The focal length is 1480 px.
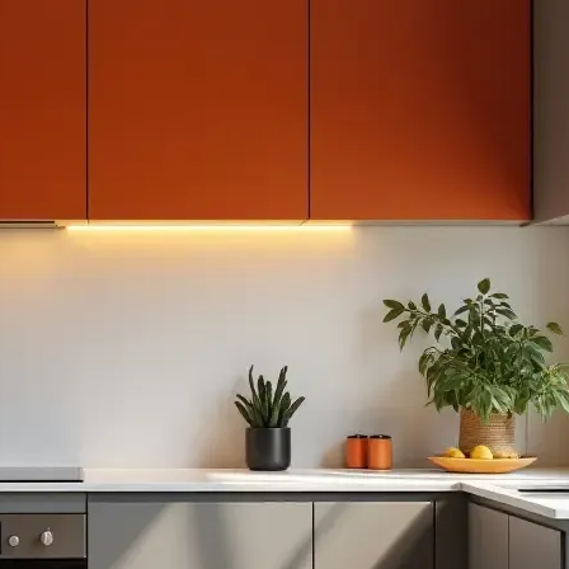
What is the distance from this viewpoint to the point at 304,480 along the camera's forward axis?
12.7ft

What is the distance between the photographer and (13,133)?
4038 millimetres

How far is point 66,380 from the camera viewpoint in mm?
4333

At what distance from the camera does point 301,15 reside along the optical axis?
163 inches

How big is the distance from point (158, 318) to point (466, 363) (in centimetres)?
91

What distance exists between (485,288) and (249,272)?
690 mm

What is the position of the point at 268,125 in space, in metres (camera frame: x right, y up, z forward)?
(-0.04, 0.44, 4.11)

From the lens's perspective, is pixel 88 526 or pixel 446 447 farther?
pixel 446 447

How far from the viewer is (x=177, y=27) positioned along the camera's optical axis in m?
4.10

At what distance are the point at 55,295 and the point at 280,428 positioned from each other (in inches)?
30.6

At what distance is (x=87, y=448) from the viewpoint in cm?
433

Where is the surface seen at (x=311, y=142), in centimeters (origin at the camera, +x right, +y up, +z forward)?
(7, 39, 412)

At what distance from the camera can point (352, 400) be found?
174 inches

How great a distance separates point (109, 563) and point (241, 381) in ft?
2.79

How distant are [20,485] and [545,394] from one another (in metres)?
1.48

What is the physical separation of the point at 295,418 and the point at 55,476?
816 millimetres

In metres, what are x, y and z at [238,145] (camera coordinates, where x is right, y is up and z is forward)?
(-0.13, 0.38, 4.09)

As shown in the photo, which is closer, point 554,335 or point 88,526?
point 88,526

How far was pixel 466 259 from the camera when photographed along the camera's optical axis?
4.48 m

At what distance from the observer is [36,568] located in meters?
3.71

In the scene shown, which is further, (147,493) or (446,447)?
(446,447)
